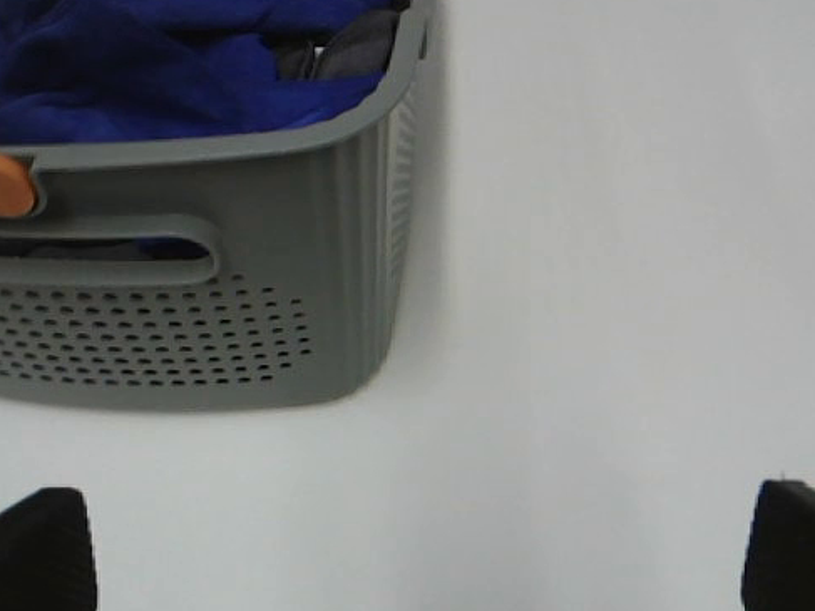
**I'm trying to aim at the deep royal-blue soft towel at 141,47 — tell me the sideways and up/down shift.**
Left by 12.8 cm / up by 5.6 cm.

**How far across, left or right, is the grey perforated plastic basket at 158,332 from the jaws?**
Left by 10.8 cm.

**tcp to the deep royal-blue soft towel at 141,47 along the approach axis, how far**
31.7 cm.

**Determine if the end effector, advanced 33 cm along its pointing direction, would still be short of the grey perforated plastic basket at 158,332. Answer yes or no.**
No.

